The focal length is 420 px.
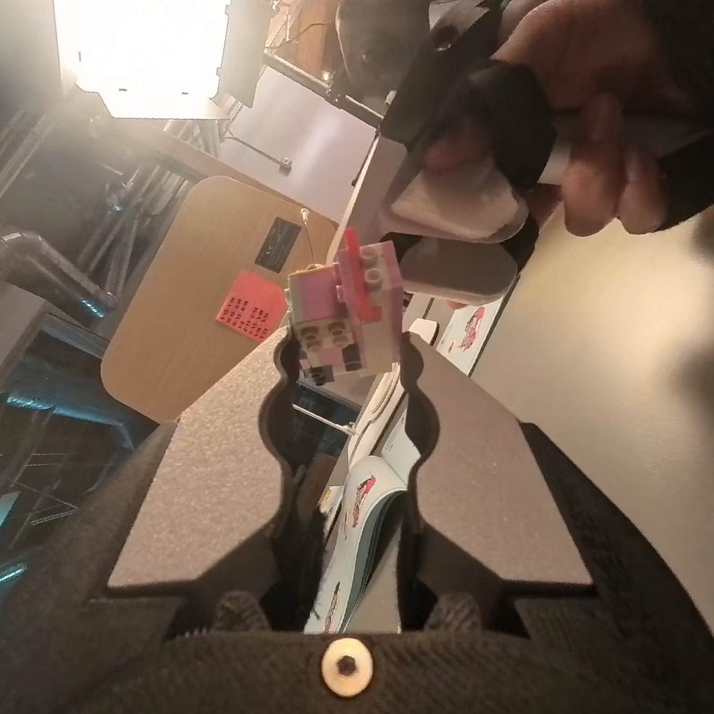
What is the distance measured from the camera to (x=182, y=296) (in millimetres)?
582

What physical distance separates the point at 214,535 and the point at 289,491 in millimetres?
14

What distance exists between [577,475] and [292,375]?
75 millimetres

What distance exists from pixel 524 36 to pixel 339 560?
417 mm

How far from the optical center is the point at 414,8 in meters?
0.208

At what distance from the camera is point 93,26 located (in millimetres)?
678

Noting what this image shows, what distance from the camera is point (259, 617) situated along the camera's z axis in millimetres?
57

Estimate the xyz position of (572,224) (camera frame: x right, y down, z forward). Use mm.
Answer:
(88, -53, 178)

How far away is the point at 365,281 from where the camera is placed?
0.122 metres

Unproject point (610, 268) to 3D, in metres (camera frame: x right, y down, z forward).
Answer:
(0.136, -0.046, 0.231)

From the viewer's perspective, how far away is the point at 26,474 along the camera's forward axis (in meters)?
4.133

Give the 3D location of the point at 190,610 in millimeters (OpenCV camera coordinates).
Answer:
(-24, 37, 59)

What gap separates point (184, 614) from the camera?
0.190 ft

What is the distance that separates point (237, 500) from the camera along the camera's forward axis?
0.074m

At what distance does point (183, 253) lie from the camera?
0.594 meters
